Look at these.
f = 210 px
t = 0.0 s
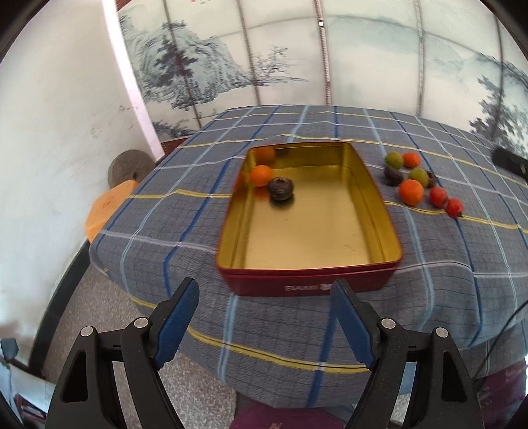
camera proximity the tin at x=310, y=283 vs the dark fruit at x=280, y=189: the tin
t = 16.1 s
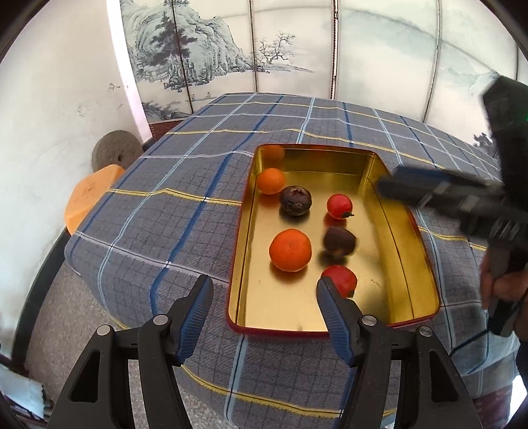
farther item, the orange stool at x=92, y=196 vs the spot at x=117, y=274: the orange stool at x=92, y=196
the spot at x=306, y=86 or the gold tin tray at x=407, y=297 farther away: the spot at x=306, y=86
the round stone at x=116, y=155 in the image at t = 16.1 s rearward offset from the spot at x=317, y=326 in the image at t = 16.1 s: 1.055 metres
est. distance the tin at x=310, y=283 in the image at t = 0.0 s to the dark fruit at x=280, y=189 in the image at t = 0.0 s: 0.152 metres
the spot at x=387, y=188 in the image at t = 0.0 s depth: 0.288 metres
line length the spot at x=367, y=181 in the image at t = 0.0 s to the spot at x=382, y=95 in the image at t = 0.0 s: 0.888 metres
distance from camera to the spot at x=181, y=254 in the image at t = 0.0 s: 0.249 metres
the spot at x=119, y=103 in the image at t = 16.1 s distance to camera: 1.168 metres
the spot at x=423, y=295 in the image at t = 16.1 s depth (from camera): 0.138 metres
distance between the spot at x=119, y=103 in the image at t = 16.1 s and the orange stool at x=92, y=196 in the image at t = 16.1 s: 1.123 metres
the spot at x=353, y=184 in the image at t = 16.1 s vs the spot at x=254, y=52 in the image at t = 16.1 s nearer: the spot at x=353, y=184 in the image at t = 16.1 s
